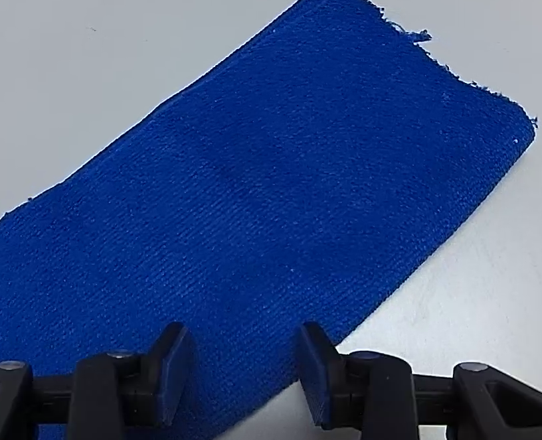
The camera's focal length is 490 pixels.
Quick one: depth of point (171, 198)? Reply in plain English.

The camera is 19.9cm from point (171, 198).

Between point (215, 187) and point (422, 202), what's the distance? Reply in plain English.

~8.3cm

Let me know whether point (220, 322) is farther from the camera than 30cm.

no

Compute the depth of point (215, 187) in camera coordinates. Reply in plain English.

Close to 19.9cm.

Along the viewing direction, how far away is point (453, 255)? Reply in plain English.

Looks like 18.5cm.

